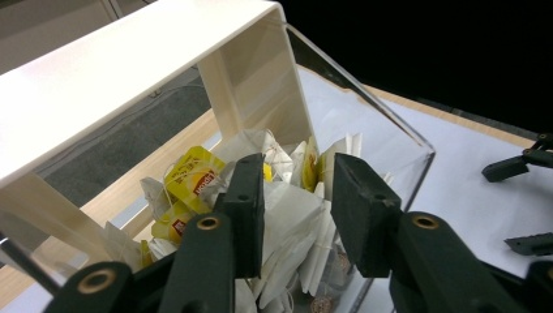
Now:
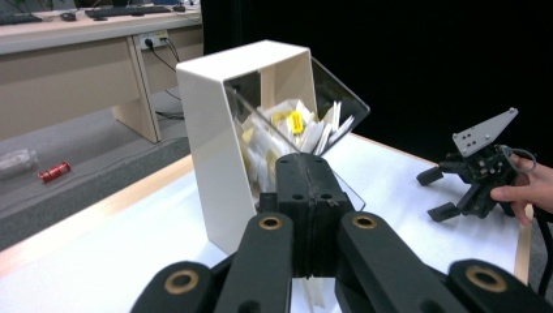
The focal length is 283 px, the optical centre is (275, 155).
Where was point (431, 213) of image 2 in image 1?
[511, 244]
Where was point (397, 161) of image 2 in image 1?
[446, 136]
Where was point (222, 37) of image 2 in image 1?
out of view
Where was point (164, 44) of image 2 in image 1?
out of view
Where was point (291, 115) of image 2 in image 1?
hidden
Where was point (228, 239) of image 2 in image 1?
out of view
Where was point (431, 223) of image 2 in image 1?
[507, 255]
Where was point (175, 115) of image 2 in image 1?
hidden
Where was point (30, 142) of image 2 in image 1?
hidden
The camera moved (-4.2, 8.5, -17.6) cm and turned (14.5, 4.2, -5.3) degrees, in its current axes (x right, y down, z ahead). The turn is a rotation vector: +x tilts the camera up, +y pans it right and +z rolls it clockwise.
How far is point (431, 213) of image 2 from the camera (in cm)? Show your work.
In image 1: (511, 244)
Lens distortion: small
With the camera's turn undone = (511, 244) rotated by (-14.5, -4.2, 5.3) degrees = (492, 346)
Shift in y = 346 − 213 = 133 px
Pixels from centre = 346 − 155 = 191 px
Depth = (focal length × move down − pixels from centre × move ahead) ÷ shift = (283 × 8.5 − 191 × (-17.6)) ÷ 133 = (2405.5 − (-3361.6)) ÷ 133 = 5767.1 ÷ 133 = 43.4 cm
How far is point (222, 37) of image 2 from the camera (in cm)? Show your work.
In image 1: out of view, so can't triangulate
Depth by eye ≈ 143.9 cm
